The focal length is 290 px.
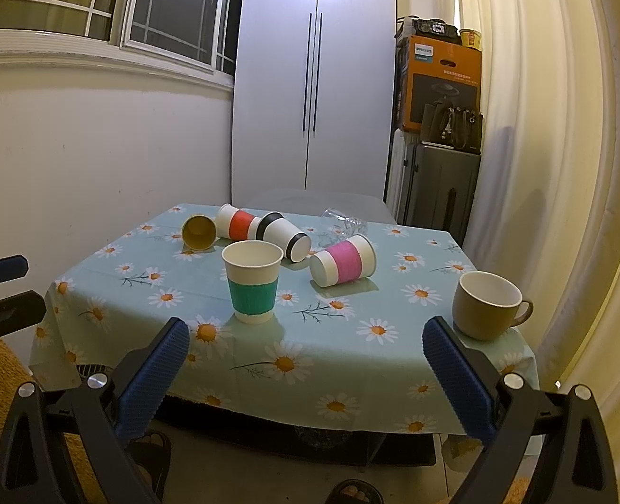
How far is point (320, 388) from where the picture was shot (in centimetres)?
33.9

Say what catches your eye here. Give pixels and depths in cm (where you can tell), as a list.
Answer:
- clear glass (343,224)
- red-sleeved cup (237,223): 57.2 cm
- wardrobe (312,69): 152.6 cm
- black-banded cup (286,234): 52.2 cm
- brown mug (487,305): 31.0 cm
- daisy tablecloth (307,353): 33.2 cm

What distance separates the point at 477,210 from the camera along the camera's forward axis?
116.1 cm

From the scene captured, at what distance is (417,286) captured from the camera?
47.7 centimetres

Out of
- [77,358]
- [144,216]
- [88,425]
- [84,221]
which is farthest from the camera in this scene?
[144,216]

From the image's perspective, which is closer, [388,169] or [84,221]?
[84,221]

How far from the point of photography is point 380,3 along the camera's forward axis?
1274 mm

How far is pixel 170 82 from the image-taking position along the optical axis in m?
1.026

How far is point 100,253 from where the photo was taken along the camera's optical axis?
49.4 centimetres

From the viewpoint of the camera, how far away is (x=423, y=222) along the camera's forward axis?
1.314 m

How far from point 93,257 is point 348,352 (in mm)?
522

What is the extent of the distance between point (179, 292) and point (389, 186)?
5.119ft

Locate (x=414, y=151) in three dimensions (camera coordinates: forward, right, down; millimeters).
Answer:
(1297, 513, -486)

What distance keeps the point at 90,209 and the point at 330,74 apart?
4.885 ft

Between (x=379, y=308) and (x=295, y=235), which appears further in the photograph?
(x=295, y=235)

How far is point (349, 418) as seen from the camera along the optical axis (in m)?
0.356

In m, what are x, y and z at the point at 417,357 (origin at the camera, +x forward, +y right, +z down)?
(0.322, 0.131, 0.129)

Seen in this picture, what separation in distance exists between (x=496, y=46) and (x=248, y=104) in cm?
148.7
